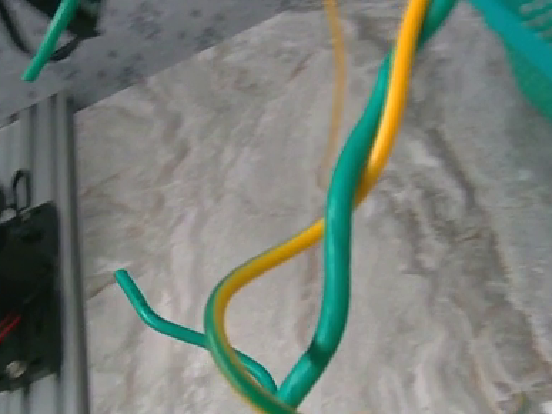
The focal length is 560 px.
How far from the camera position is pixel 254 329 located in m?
0.40

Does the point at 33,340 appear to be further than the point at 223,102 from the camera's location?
No

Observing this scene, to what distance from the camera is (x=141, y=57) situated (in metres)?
0.73

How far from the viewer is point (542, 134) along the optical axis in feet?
1.40

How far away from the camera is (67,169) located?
23.95 inches

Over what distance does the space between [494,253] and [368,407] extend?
0.447 ft

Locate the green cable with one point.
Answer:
[350,211]

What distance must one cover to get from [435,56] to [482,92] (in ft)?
0.23

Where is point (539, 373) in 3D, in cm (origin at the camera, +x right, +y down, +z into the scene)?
(15.5, 9.8, 31.9)

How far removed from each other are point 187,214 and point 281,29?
26.3 cm

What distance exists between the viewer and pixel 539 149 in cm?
42.0

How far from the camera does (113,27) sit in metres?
0.69

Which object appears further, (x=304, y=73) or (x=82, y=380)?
(x=304, y=73)

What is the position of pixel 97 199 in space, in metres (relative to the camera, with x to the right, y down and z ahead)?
(-0.179, -0.007, 0.561)

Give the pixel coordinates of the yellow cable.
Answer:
[400,82]

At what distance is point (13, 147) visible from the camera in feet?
2.22

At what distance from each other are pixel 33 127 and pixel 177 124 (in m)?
0.22

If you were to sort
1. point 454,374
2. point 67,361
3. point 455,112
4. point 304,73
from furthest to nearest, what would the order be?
point 304,73 → point 455,112 → point 67,361 → point 454,374

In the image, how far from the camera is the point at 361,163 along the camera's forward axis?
72 mm
